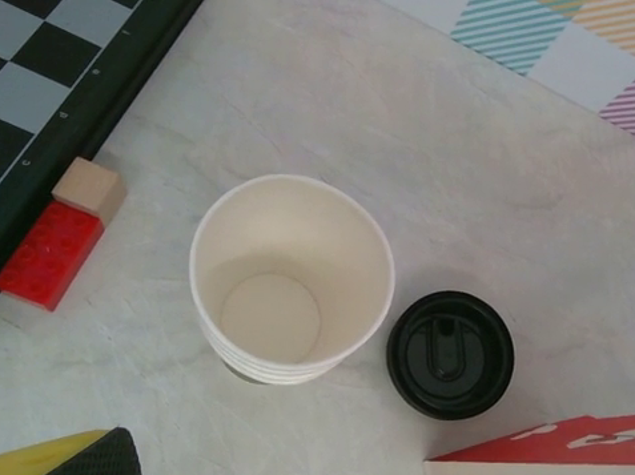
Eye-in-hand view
open gripper how much for the black lid seen at (449, 347)? -> 0.09 m.
Estimate how far from the lens the tan block seen at (92, 188) is. -> 0.33 m.
what length is the red block seen at (53, 250) -> 0.06 m.
Between the black lid seen at (449, 347) and the checkerboard seen at (71, 15), what's the distance? -> 0.35 m.
